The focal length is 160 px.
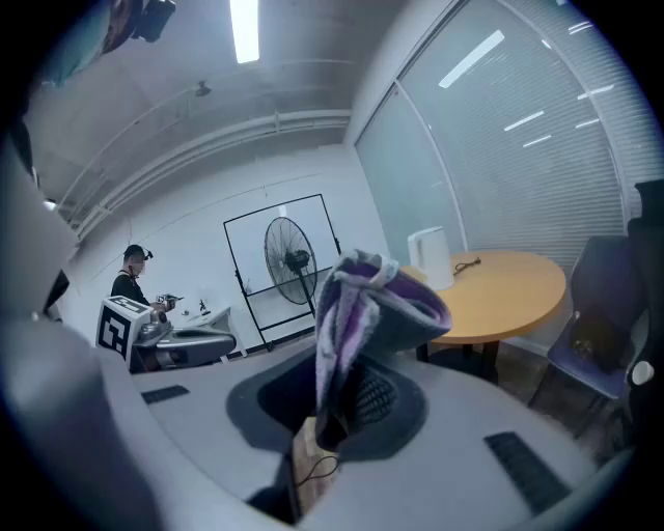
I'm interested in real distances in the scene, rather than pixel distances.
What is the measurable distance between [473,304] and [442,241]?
0.27m

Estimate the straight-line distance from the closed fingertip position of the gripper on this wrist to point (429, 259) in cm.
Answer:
61.6

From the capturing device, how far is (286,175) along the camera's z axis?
1.99 m

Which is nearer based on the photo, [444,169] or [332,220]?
[444,169]

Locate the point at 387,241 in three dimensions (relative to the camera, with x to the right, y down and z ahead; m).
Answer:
(0.733, -0.310, 2.037)

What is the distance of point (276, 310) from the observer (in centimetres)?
187.2

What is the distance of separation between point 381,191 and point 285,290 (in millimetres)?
1595

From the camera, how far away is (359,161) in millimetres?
1974

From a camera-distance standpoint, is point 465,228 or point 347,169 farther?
point 347,169

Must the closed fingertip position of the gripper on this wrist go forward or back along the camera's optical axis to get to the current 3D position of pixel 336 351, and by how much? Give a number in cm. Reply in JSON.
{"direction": "back", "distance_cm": 3.1}

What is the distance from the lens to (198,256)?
1734 mm

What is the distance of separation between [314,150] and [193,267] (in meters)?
2.41

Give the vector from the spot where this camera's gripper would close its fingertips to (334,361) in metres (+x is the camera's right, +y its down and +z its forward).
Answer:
(0.008, -0.003, -0.033)

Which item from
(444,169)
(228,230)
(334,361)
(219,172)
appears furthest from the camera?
(219,172)

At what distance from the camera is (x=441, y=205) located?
1.11 metres

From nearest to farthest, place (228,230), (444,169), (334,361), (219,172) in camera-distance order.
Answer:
(334,361), (444,169), (228,230), (219,172)

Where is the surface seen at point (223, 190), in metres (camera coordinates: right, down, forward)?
(-1.527, -1.030, 1.805)

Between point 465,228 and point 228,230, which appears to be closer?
point 465,228

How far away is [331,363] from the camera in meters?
0.07

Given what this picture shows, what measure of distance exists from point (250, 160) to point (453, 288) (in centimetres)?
269.1

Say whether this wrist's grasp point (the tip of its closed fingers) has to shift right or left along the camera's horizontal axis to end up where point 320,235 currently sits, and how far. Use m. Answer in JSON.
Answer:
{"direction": "left", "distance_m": 0.148}

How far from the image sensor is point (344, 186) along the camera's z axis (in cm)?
209.1

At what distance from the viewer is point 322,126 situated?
177.3 centimetres

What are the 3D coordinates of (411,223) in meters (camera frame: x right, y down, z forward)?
(0.819, -0.426, 1.516)

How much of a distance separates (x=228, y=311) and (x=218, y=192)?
164.5cm

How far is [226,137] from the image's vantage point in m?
1.40

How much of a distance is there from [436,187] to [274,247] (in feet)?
4.89
